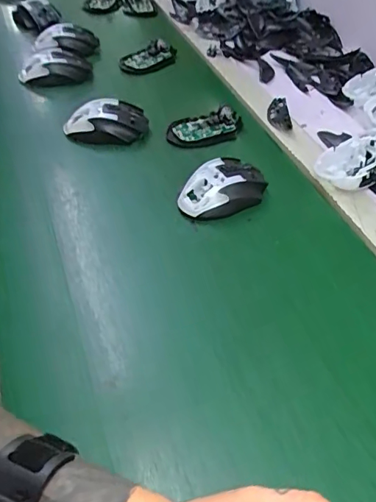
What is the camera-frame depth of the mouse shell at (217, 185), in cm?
58.1
